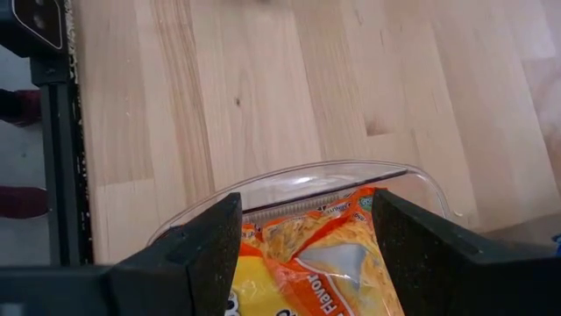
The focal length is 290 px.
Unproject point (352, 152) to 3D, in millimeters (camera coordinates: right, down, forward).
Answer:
(65, -6, 255)

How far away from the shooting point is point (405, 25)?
281mm

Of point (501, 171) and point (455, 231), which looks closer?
point (455, 231)

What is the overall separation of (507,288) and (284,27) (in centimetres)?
26.1

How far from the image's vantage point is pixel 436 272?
0.069 metres

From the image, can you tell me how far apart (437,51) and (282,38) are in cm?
15.7

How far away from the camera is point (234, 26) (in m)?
0.258

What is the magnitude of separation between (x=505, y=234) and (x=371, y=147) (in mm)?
152

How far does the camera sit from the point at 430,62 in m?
0.279

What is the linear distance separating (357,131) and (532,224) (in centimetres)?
19.3

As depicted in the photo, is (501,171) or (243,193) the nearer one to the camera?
(243,193)

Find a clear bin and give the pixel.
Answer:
(289, 179)

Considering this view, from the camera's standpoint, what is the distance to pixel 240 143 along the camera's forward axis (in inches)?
9.57

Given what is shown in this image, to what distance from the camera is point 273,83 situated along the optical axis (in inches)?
10.02

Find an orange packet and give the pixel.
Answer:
(306, 254)

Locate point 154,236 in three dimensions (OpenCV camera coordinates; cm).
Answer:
(-9.9, 6.1, 22.3)

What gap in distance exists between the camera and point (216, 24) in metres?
0.256

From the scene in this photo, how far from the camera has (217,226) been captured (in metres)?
0.075
